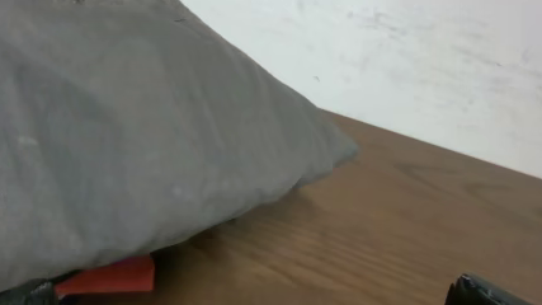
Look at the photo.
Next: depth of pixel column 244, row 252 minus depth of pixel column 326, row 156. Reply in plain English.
The gap is 0.063 m.

